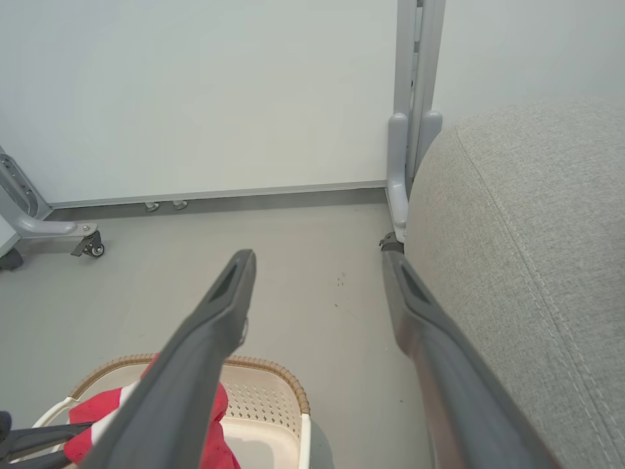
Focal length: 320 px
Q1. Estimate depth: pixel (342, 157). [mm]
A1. About 733 millimetres.

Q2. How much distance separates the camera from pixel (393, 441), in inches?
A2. It's 17.0 inches away.

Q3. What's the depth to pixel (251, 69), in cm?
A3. It's about 61.8 centimetres away.

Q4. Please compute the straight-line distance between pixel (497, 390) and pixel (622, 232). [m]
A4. Around 0.219 metres.

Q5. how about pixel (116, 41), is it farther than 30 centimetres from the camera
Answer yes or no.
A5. Yes.

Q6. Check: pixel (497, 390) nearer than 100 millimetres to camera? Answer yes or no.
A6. Yes.

